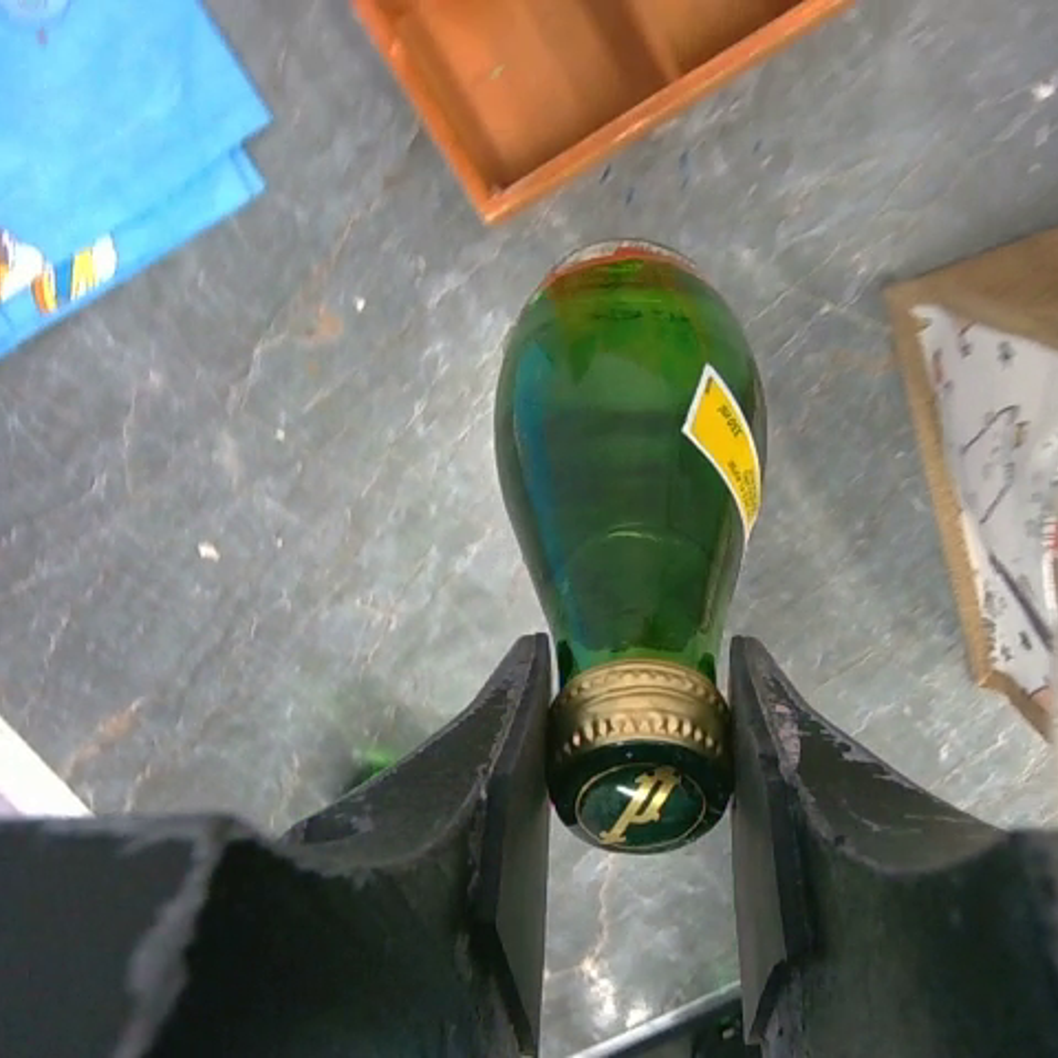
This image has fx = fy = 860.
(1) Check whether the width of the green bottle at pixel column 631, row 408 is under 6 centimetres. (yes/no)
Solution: yes
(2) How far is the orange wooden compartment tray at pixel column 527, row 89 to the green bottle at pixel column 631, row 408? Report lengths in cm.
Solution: 26.3
